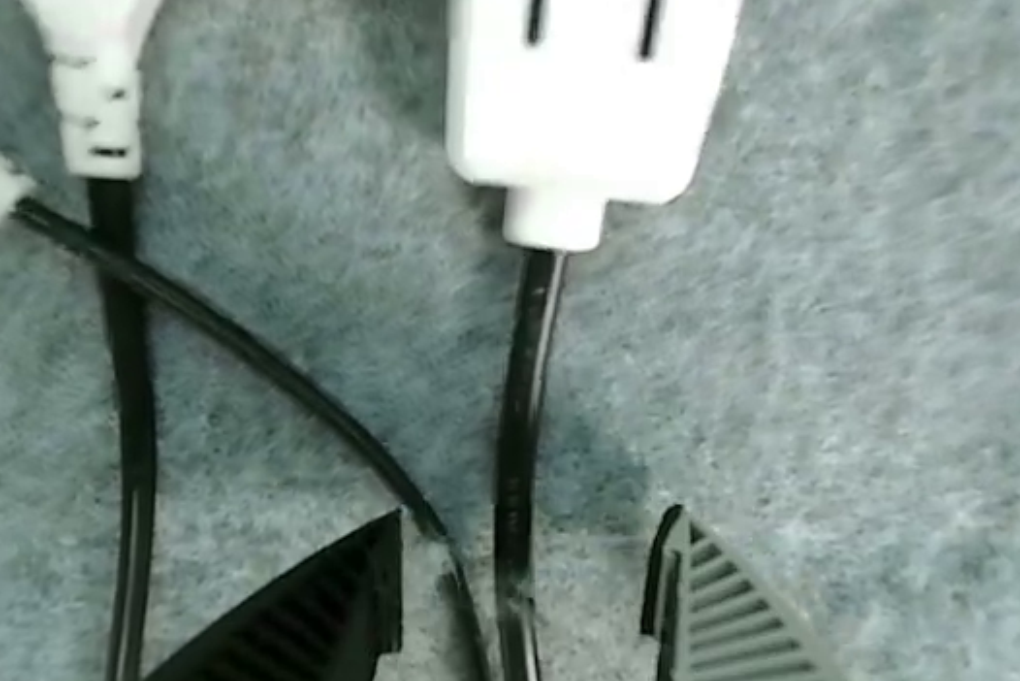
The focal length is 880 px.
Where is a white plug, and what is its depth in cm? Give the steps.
Pixel: (590, 53)
Edge pixels: (448, 98), (716, 98)
Apparent span = 716 - 448 = 268 px
True span: about 2.9 cm
Distance from the camera = focal length * true span / apparent span = 880 * 2.9 / 268 = 9.5 cm
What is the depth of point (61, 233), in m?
0.12
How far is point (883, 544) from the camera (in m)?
0.13
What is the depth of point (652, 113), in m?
0.10
